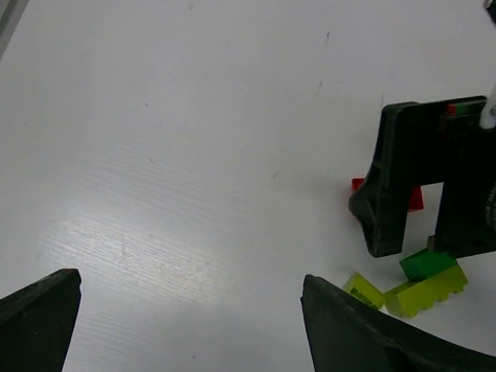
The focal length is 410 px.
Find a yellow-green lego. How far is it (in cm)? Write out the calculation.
Pixel: (357, 286)
Endpoints: (348, 280), (383, 303)
Span in pixels = √((383 − 348)² + (303 − 280)²) = 42 px
Physical span ≈ 3.5 cm
Depth = focal length × physical span / span in pixels = 410 × 3.5 / 42 = 34.2 cm
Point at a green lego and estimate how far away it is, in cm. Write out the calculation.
Pixel: (425, 263)
Endpoints: (422, 250), (434, 275)
Span in pixels = √((434 − 422)² + (275 − 250)²) = 28 px
Physical span ≈ 2.4 cm
Depth = focal length × physical span / span in pixels = 410 × 2.4 / 28 = 35.1 cm
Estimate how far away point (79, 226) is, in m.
0.373
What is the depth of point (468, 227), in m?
0.250
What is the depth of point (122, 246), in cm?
37.2
